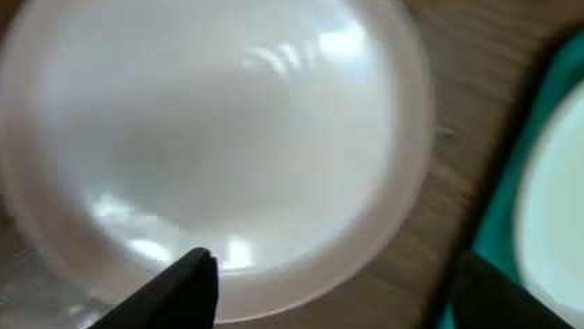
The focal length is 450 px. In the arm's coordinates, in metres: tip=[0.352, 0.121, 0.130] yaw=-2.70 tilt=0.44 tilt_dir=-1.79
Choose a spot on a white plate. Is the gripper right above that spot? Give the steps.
White plate: at (210, 117)
Going straight down, the gripper lands at: (256, 150)
Offset right in the image ≈ -0.023 m
Offset up in the image ≈ 0.017 m
Image right, in the arm's axes = (cos(yaw), sin(yaw)) = (cos(-2.70), sin(-2.70)) = (-0.904, -0.427)
Image up, in the arm's axes = (-sin(yaw), cos(yaw)) = (0.427, -0.904)
Move = offset right × image right + offset up × image up = -0.023 × (-0.904, -0.427) + 0.017 × (0.427, -0.904) = (0.028, -0.006) m
New position = tip + move = (0.352, 0.121) + (0.028, -0.006) = (0.380, 0.115) m
Distance to move = √(0.028² + (-0.006)²) = 0.029 m
Lined up (within 0.02 m)? 0.029 ≥ 0.02, so no
